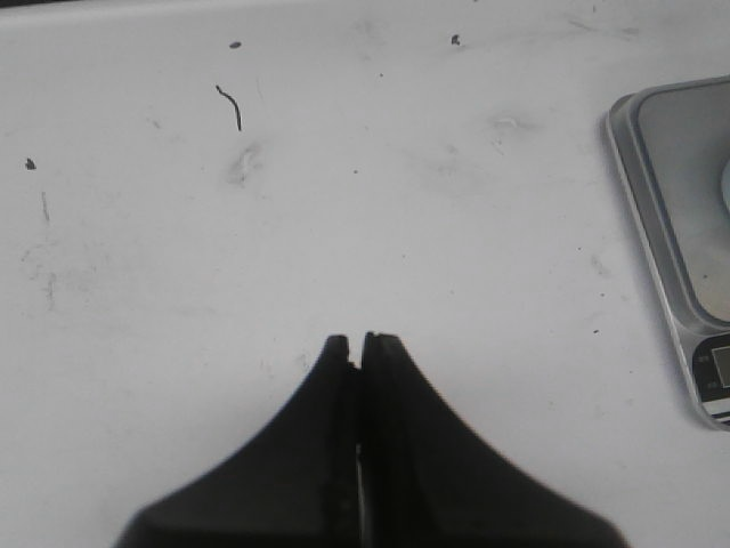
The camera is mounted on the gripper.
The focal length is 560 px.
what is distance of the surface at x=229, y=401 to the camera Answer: 0.308 metres.
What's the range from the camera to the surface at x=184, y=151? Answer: 0.349 metres.
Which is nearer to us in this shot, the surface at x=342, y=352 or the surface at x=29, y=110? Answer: The surface at x=342, y=352.
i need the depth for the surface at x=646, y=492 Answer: 0.306 metres.
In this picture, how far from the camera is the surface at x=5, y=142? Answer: 0.344 metres.
